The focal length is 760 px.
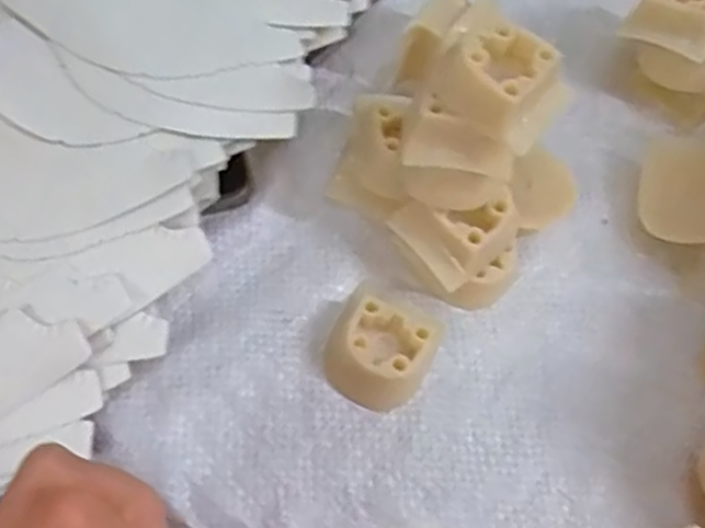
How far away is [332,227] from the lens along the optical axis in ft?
1.050

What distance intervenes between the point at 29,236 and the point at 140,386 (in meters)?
0.067

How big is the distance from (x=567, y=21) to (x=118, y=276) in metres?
0.247

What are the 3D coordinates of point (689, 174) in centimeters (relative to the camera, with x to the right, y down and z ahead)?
(13.8, -3.7, 32.4)

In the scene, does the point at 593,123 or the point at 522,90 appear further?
the point at 593,123

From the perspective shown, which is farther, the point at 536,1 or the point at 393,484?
the point at 536,1

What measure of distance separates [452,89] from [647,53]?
0.452ft

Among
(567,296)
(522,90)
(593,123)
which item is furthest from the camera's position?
(593,123)

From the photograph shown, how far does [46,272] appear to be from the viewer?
25.8 centimetres

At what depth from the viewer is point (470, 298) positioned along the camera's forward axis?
31.4 cm

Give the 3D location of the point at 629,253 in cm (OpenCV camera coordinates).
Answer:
(11.5, -0.4, 32.8)

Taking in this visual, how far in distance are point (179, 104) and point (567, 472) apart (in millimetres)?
201

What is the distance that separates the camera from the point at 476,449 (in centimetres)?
28.6

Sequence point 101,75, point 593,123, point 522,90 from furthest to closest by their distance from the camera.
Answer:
point 593,123 > point 101,75 > point 522,90

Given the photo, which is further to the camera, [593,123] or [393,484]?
[593,123]

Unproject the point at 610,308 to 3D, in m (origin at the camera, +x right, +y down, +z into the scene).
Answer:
(0.103, 0.018, 0.315)

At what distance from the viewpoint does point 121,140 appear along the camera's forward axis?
276mm

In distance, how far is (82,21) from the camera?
11.41 inches

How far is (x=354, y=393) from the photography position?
28.1 centimetres

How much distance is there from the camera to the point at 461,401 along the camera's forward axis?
293mm

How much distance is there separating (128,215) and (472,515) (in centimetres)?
16.3

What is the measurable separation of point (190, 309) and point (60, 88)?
0.098 m

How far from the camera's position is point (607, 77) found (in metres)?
0.365
